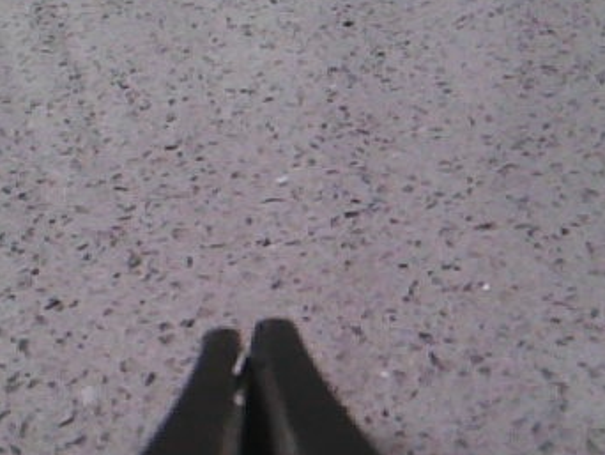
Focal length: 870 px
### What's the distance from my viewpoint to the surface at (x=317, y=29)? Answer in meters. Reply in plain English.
Seen from the camera, the surface at (x=317, y=29) lies at a depth of 0.250 m.

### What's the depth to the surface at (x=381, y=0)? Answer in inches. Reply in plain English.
The range from the camera to the surface at (x=381, y=0) is 10.3 in.

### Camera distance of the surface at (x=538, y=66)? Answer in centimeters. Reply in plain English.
The camera is separated from the surface at (x=538, y=66) by 23.3 cm.

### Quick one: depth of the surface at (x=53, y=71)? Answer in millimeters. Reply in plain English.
Relative to the camera, the surface at (x=53, y=71) sits at a depth of 237 mm.

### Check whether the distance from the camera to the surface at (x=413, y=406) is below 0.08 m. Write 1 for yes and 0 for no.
0

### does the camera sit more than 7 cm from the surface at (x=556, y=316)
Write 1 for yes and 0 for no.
1

